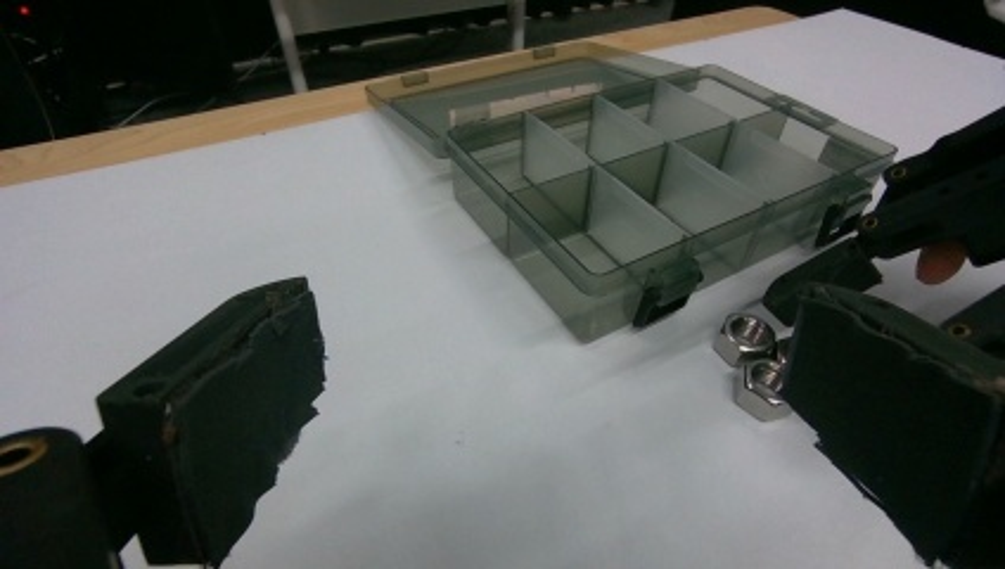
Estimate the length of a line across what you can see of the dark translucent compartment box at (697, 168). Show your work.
Physical span ≈ 21.0 cm
Opposite edges: (469, 214), (865, 135)
Apparent span = √((865 - 469)² + (214 - 135)²) = 404 px
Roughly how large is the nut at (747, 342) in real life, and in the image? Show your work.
Physical span ≈ 2.1 cm
Opposite edges: (721, 329), (771, 355)
Apparent span = √((771 - 721)² + (355 - 329)²) = 56 px
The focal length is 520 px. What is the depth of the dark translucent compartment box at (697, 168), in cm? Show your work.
Distance from the camera = focal length · physical span / apparent span = 520 · 21.0 / 404 = 27.0 cm
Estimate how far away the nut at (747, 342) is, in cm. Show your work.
Distance from the camera = focal length · physical span / apparent span = 520 · 2.1 / 56 = 19.5 cm
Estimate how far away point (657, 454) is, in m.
0.186
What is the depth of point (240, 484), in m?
0.069
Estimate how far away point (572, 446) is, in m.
0.187
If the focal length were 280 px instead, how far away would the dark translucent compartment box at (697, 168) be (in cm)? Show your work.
Distance from the camera = focal length · physical span / apparent span = 280 · 21.0 / 404 = 14.6 cm
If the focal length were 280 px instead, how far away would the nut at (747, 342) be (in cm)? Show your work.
Distance from the camera = focal length · physical span / apparent span = 280 · 2.1 / 56 = 10.5 cm
